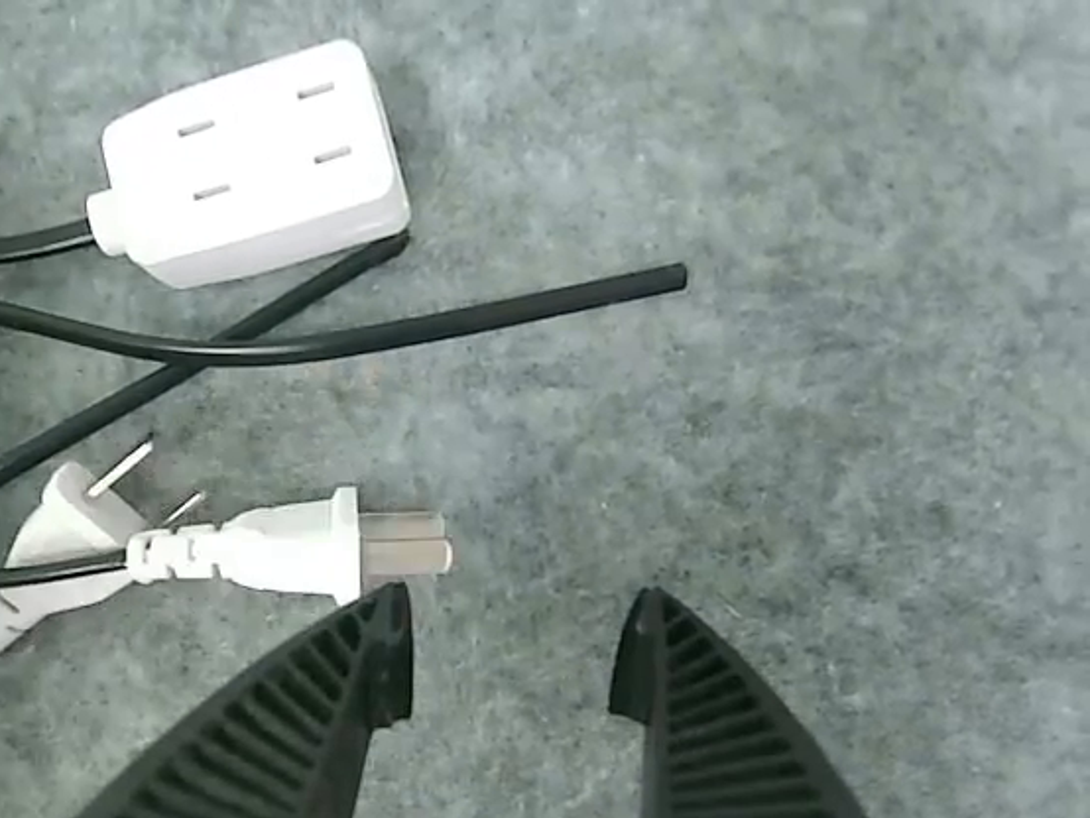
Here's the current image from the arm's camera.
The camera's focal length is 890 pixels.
Prompt: distance camera the white two-prong plug
1. 5.9 inches
2. 19.5 inches
3. 8.8 inches
4. 13.1 inches
Response: 1

Prompt: Work out how long the two-way socket is.
1. 2.3 inches
2. 0.3 inches
3. 1.2 inches
4. 0.6 inches
Response: 1

Prompt: Camera distance of the two-way socket?
1. 2.9 inches
2. 6.0 inches
Response: 2

Prompt: How far do you reckon the two-way socket located at (256, 168) is from the white two-prong plug located at (294, 547)?
1. 4.2 inches
2. 2.6 inches
Response: 2

